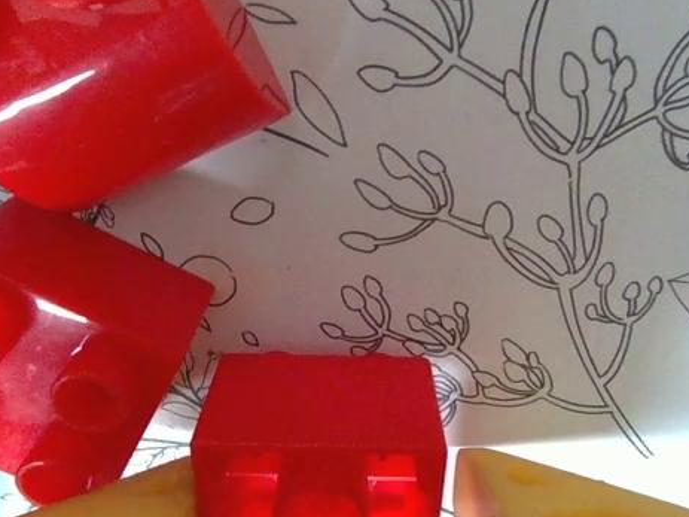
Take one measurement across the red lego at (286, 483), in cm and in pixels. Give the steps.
Actual span ≈ 3.2 cm
Edge pixels: (195, 483), (442, 483)
Span in the image = 442 - 195 = 247 px
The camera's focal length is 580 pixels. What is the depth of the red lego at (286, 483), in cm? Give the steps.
Distance from the camera = focal length · actual span / span in the image = 580 · 3.2 / 247 = 7.5 cm
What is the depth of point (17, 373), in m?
0.073
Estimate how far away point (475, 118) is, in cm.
7.6
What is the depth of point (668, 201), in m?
0.080
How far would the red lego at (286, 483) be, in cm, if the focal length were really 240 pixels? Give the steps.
Distance from the camera = focal length · actual span / span in the image = 240 · 3.2 / 247 = 3.1 cm
